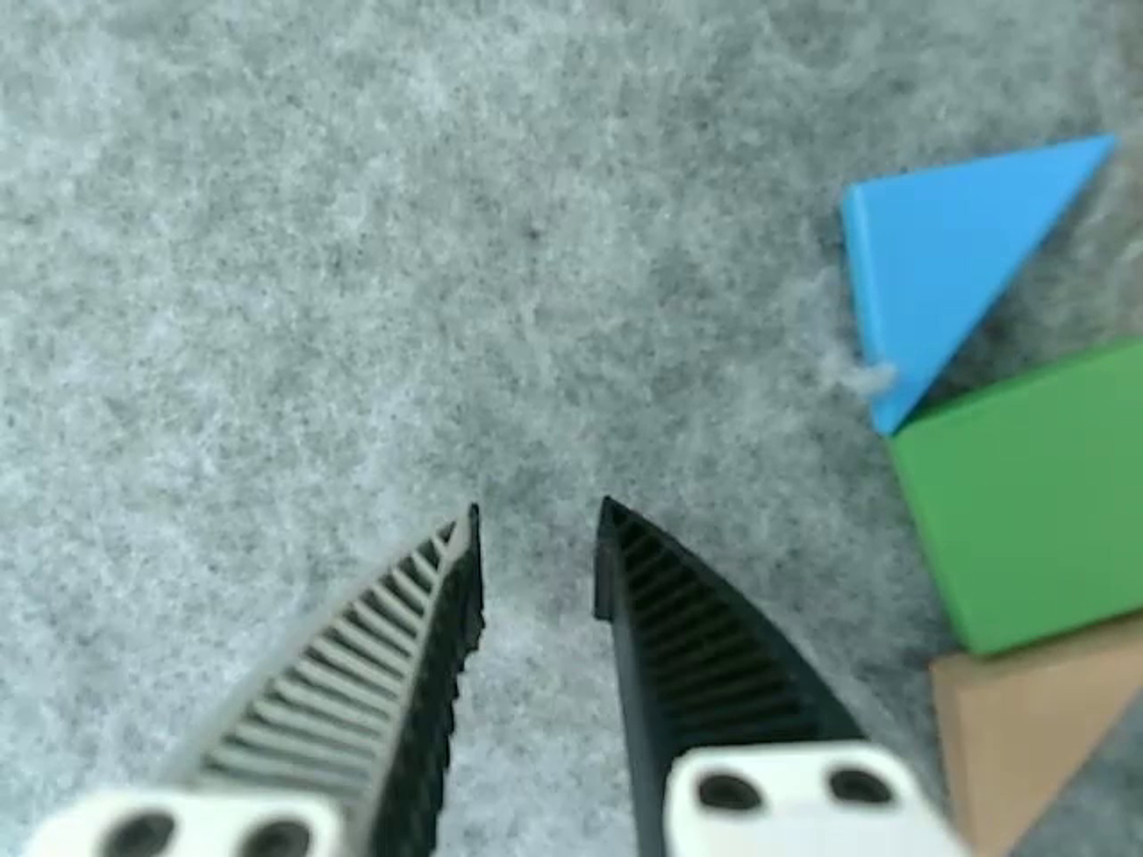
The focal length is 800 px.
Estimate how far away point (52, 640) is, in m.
0.138
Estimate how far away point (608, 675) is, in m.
0.131
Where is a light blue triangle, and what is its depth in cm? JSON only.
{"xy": [947, 259], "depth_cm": 10.6}
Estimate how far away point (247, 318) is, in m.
0.126
